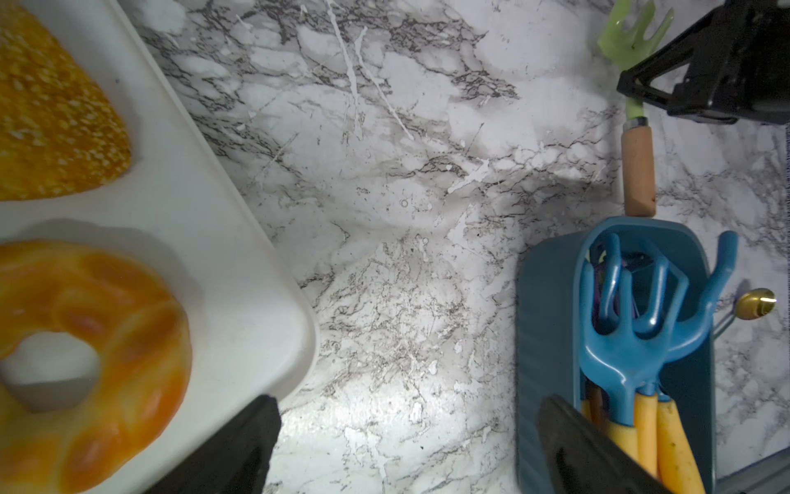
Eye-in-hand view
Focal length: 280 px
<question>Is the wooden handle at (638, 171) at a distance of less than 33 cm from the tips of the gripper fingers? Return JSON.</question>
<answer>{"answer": true}</answer>
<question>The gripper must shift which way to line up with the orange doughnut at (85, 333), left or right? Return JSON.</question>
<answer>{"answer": "left"}</answer>
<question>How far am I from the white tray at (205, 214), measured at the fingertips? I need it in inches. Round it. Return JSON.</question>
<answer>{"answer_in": 6}</answer>
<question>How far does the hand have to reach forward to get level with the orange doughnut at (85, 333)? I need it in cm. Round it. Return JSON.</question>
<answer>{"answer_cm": 3}</answer>
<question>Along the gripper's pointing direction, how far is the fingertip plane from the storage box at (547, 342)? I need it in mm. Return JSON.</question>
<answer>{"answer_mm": 81}</answer>
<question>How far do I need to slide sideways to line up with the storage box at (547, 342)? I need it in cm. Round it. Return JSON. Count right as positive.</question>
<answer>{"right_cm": 10}</answer>
